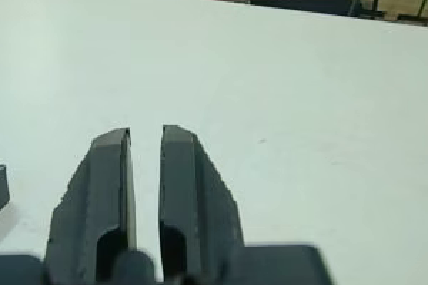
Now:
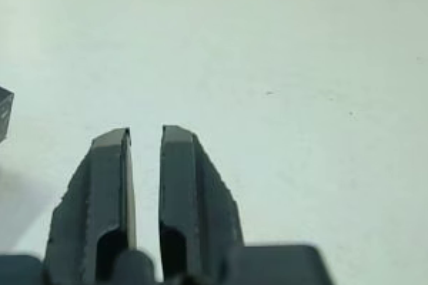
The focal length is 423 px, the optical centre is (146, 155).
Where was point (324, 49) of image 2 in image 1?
[318, 98]
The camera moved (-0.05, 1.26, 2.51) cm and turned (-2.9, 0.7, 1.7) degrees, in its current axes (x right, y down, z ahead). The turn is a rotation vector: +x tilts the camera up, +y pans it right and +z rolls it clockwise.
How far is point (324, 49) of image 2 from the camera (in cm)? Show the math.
In image 1: (318, 98)
Lens distortion: small
Corrected for the turn = (318, 98) rotated by (2.9, -0.7, -1.7) degrees = (311, 71)
Parallax in y = 71 − 49 = 22 px
Pixels from centre = 71 − 155 = -84 px
Depth = (focal length × move down − pixels from centre × move ahead) / parallax = (423 × 1.26 − (-84) × 2.51) / 22 = (532.98 − (-210.84)) / 22 = 743.82 / 22 = 33.8 cm
